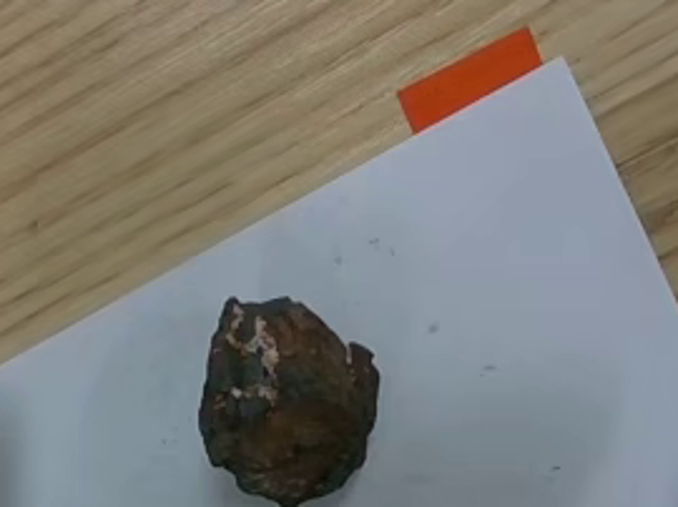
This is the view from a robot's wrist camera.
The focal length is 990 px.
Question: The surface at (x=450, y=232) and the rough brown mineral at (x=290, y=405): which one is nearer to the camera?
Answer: the rough brown mineral at (x=290, y=405)

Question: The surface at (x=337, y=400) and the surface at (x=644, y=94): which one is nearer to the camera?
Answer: the surface at (x=337, y=400)

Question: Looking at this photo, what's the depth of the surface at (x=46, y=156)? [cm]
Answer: roughly 13.1 centimetres

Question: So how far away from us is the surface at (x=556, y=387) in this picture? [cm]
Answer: roughly 13.7 centimetres

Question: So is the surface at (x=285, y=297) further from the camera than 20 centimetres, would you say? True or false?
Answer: false

